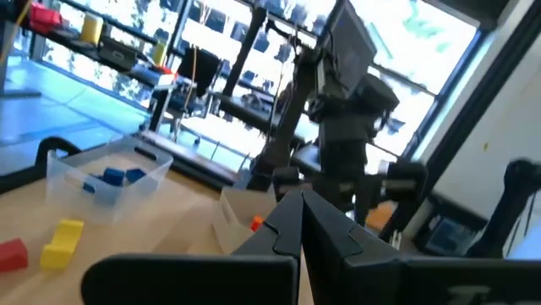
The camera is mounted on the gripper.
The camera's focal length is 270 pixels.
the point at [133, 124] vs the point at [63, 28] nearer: The point at [63, 28].
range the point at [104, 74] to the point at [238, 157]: 7 feet.
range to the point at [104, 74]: 11 feet.
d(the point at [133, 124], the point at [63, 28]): 4 feet.
